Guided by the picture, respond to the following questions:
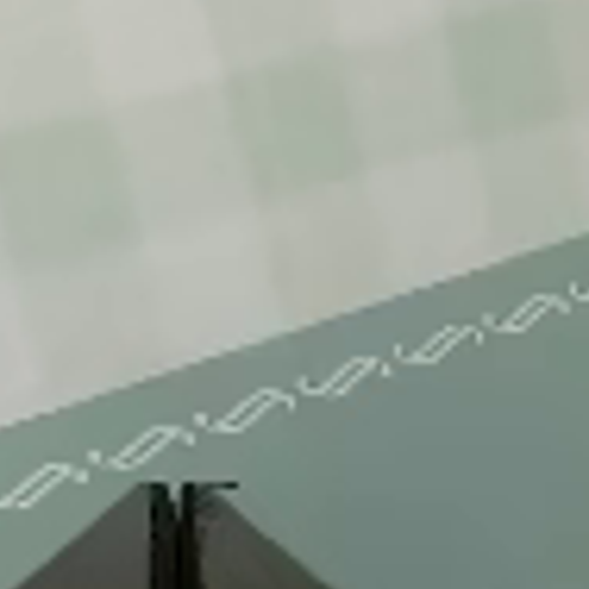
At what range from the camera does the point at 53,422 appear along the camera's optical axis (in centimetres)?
42.3

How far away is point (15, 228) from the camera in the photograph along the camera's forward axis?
41.9 centimetres

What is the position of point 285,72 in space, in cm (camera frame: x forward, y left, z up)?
(45.7, 0.3, 6.7)

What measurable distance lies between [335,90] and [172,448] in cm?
12.1

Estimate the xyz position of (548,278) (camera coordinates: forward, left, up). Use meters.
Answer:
(0.499, -0.083, 0.005)

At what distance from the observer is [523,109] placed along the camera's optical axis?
1.626 ft

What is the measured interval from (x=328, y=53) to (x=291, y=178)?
0.041 meters

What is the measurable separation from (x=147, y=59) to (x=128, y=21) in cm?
1.2

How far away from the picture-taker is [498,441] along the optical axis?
489 mm

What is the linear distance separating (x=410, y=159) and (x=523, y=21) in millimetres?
63

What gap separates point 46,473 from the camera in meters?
0.422

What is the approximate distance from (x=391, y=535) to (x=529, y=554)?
0.052 meters

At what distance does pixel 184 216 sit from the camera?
0.442 meters

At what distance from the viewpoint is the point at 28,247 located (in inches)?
16.55

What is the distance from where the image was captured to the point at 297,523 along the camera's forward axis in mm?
456

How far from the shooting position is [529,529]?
49.3cm

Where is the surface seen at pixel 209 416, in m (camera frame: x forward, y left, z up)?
(0.444, 0.025, -0.036)

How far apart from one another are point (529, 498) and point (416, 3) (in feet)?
0.535
